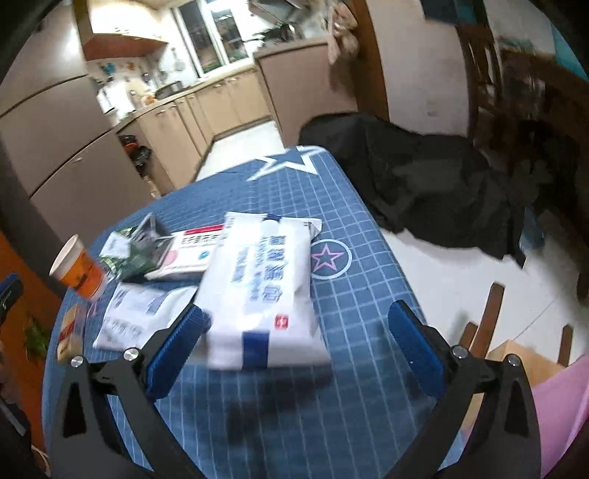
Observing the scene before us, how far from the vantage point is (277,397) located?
0.371 feet

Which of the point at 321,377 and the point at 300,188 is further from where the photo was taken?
the point at 300,188

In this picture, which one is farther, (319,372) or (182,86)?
(182,86)

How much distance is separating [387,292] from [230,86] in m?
2.789

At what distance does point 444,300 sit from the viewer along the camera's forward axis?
1.961ft

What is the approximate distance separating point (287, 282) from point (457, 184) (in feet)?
2.640

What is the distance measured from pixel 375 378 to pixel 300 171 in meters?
0.246

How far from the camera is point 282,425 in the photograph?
10.0 centimetres

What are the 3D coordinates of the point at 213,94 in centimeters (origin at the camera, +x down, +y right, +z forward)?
(-174.5, -98.4, 209.5)

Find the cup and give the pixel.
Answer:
(79, 271)

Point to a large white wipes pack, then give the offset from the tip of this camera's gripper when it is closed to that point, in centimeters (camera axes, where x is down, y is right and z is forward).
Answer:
(267,291), offset (-0.9, -1.8, -0.3)

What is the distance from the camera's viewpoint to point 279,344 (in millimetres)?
115

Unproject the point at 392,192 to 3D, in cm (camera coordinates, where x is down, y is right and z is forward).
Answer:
(-19.9, 37.2, 80.6)

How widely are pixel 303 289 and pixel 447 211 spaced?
750mm

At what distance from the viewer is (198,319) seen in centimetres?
10.5

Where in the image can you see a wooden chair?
(489, 319)

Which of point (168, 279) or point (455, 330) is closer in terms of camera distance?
point (168, 279)

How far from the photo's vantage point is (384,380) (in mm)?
105

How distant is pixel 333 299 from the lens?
15.1 centimetres

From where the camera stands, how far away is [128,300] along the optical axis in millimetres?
162
